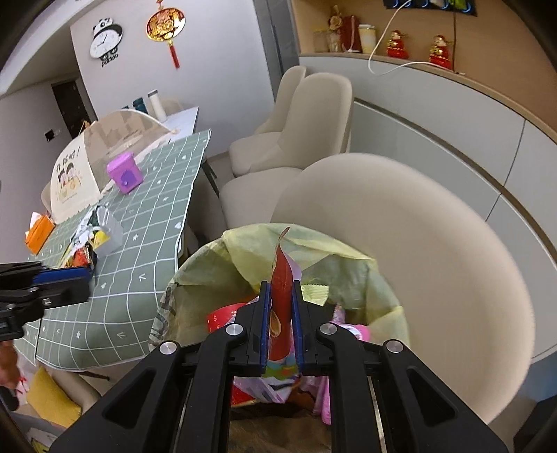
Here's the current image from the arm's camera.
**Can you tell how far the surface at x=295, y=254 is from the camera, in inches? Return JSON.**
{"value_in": 8.4}

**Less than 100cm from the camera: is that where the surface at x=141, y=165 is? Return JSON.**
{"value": true}

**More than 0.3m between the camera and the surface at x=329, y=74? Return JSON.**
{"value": true}

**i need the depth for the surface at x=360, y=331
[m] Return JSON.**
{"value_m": 0.165}

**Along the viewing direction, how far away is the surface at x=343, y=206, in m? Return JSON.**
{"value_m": 0.206}

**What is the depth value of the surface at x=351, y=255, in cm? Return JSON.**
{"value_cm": 19.8}

